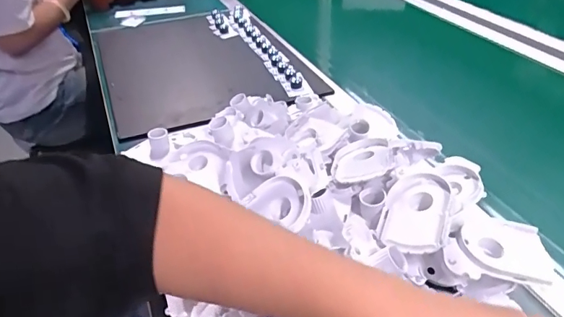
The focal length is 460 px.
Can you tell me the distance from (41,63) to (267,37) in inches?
21.47

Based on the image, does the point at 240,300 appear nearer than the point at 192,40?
Yes

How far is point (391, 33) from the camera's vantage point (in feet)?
4.618

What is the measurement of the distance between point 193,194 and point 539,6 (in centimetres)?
146.3

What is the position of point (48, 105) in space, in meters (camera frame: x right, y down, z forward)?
(-0.558, -0.128, 1.096)

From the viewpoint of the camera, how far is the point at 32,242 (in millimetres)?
249

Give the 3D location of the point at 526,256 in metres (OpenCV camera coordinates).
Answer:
(0.224, 0.090, 0.413)

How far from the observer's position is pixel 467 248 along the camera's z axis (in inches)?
16.00

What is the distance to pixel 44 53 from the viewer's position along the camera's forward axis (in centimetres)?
106.1

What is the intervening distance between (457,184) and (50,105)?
0.964 m

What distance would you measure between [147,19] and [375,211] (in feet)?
2.764

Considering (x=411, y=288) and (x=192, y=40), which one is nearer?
(x=411, y=288)

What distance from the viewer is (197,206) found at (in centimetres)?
28.6

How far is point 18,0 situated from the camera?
0.954 meters

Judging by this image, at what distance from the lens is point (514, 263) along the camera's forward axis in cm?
40.8

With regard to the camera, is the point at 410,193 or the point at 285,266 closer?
the point at 285,266

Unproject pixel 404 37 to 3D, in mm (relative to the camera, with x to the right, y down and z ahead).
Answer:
(388, -381, 1436)

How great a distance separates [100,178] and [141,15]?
89.7cm

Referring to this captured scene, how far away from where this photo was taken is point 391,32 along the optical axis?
55.22 inches

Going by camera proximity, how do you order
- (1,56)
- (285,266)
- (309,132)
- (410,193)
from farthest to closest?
(1,56) > (309,132) > (410,193) > (285,266)

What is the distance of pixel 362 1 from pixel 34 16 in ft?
2.783

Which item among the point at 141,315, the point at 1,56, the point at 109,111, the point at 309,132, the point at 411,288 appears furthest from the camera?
the point at 109,111

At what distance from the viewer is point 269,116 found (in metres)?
0.616
